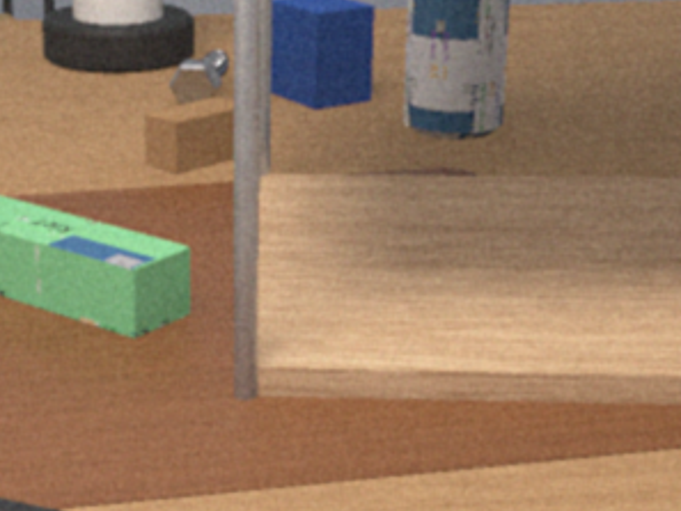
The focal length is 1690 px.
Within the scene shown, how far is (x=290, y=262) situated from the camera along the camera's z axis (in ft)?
2.842

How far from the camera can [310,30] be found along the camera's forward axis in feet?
3.941

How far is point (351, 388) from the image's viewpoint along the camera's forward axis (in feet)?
2.431

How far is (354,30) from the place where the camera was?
121.4 cm

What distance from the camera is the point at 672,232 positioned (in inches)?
36.43

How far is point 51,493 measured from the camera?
64.8cm

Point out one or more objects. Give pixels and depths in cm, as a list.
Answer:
- box (37,255): 82.3 cm
